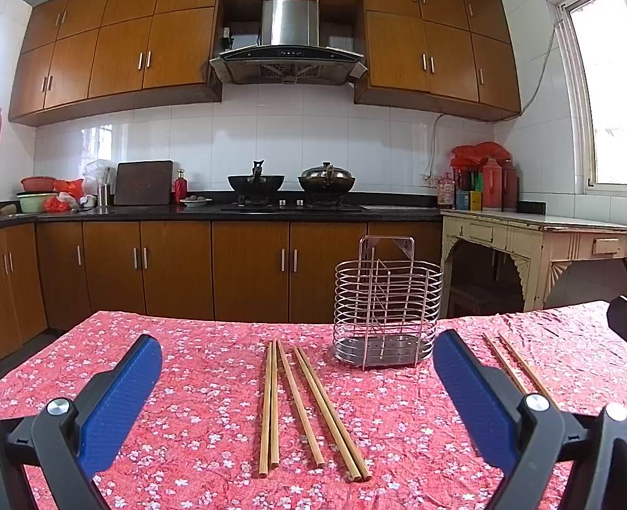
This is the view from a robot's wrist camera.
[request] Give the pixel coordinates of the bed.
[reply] This image doesn't seem to have a bed in it.
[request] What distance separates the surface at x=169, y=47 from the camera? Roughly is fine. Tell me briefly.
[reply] Approximately 5 ft.
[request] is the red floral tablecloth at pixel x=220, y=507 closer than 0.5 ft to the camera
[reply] No.
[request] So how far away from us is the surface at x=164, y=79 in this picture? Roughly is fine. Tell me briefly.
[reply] The depth is 5 ft.
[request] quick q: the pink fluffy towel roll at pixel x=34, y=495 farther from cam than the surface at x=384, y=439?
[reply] I can't see the pink fluffy towel roll here.
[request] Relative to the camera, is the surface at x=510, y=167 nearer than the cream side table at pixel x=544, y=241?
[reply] No.
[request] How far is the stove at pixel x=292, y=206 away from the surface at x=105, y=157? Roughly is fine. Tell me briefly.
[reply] The distance is about 5 ft.
